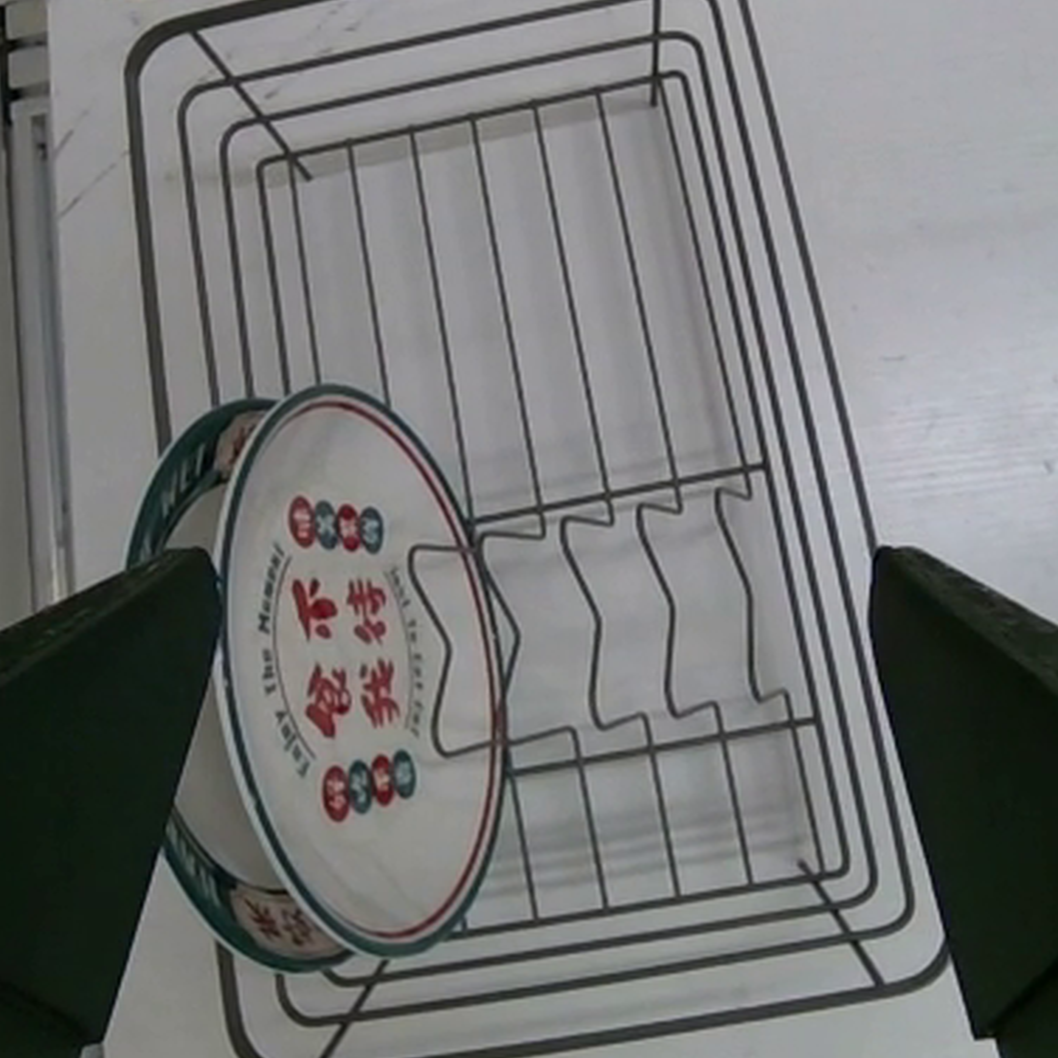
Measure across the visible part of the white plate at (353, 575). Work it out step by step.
Actual size ≈ 19.3 cm
Edges: (330, 385), (387, 954)
Apparent size = sqrt((387 - 330)^2 + (954 - 385)^2) = 572 px
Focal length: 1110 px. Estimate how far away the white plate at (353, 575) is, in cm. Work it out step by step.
Depth = focal length * actual size / apparent size = 1110 * 19.3 / 572 = 37.5 cm
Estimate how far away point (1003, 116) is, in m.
0.519
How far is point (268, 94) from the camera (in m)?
0.553
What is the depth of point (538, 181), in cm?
53.2
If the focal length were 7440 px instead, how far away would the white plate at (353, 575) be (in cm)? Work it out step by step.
Depth = focal length * actual size / apparent size = 7440 * 19.3 / 572 = 251.0 cm
